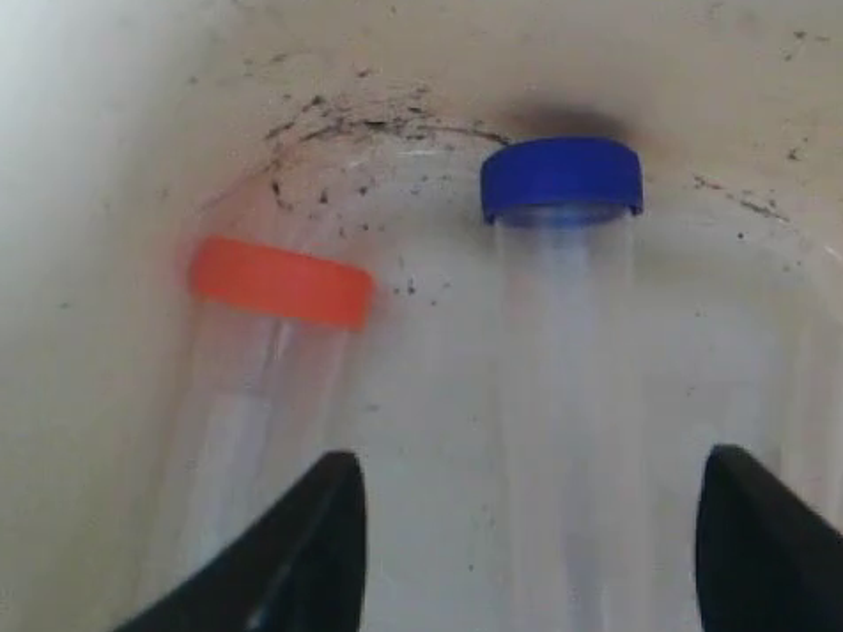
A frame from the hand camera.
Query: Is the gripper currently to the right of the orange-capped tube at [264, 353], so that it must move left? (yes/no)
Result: yes
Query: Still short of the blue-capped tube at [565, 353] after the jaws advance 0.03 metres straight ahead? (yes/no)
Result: yes
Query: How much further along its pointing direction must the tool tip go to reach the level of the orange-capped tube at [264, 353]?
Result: 6.8 centimetres
